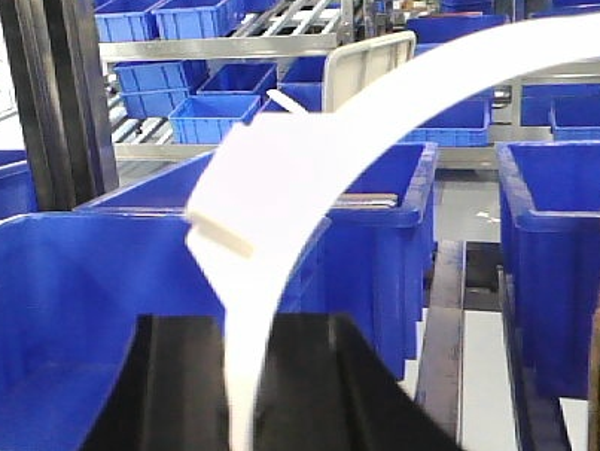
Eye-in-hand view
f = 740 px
Operator: Is it the case that the point at (x=15, y=94) is closer to the camera than the point at (x=450, y=383)? Write 1 for yes and 0 for no.
Robot: 0
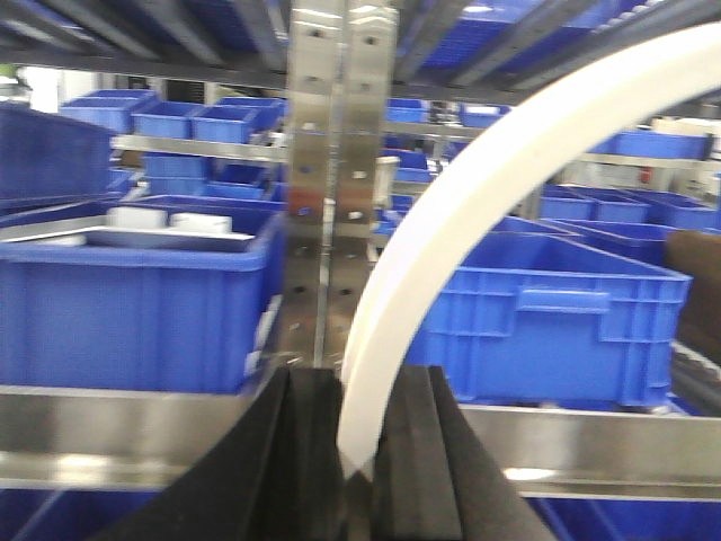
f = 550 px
Operator: Is it the case that the point at (x=697, y=358) is closer to the camera than the point at (x=355, y=36)? Write 1 for yes and 0 for no.
Robot: 0
